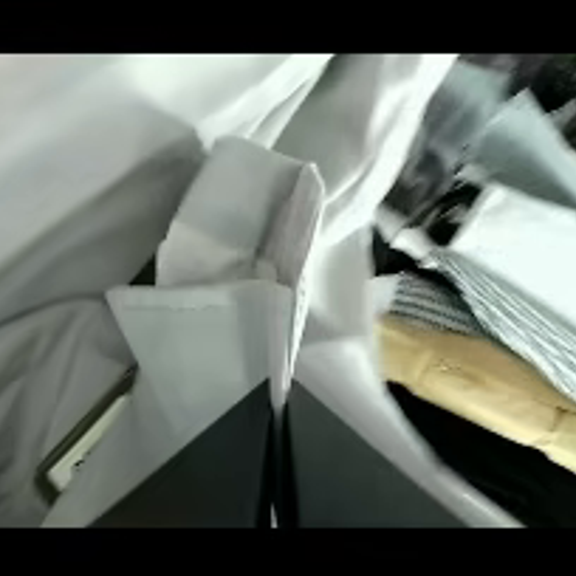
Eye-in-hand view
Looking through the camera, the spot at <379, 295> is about 1.03 metres away.
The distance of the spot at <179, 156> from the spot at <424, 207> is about 0.81 metres.
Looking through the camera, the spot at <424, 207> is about 0.97 metres away.
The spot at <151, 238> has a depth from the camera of 0.22 metres.
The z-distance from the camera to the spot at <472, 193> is 0.91 metres.
